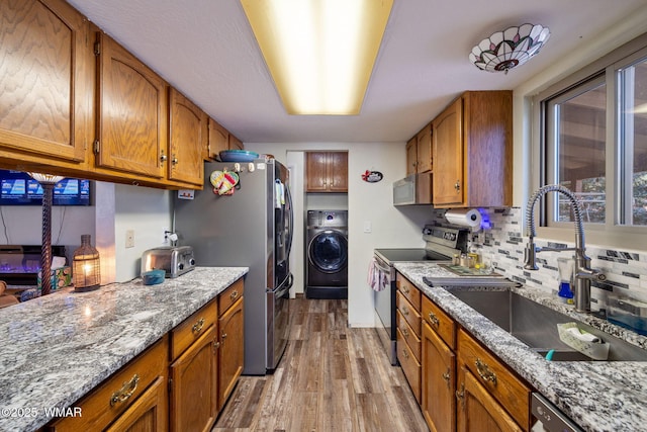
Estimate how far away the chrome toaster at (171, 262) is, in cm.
169.5
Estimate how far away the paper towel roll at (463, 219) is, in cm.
188.1
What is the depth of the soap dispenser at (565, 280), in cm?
120.3
